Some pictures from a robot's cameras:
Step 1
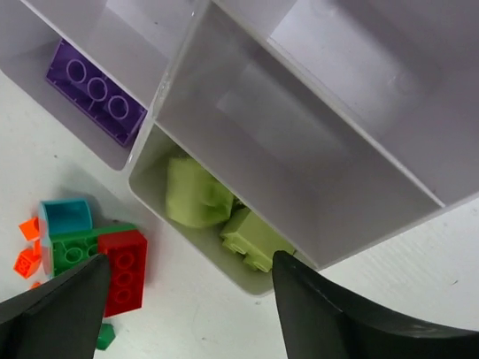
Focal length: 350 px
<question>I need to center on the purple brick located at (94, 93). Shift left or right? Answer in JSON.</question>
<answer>{"answer": "left"}</answer>
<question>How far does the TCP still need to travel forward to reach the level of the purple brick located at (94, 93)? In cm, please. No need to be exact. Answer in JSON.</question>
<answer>{"answer_cm": 10}</answer>
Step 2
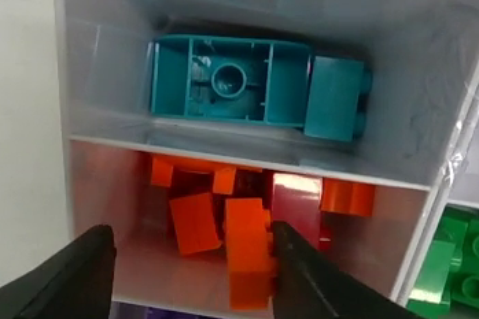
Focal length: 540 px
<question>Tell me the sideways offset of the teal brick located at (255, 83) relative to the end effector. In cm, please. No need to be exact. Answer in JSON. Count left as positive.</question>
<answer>{"left_cm": -2}</answer>
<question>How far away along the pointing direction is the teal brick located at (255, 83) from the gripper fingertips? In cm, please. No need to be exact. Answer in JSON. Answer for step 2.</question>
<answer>{"answer_cm": 8}</answer>
